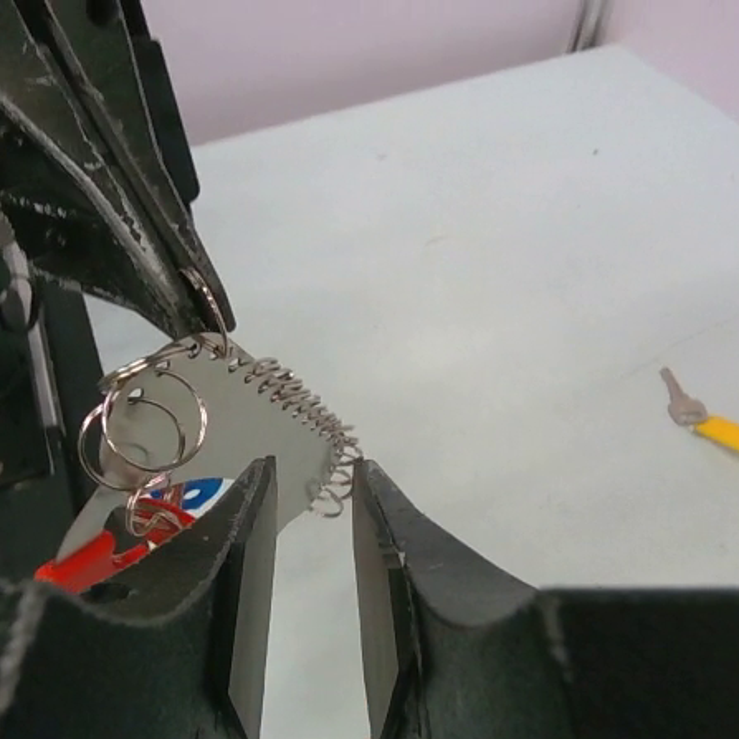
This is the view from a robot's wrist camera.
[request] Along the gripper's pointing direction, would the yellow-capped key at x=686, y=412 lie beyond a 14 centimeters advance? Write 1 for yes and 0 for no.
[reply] 1
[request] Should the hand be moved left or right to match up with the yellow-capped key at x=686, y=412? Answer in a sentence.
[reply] Pretty sure it's right.
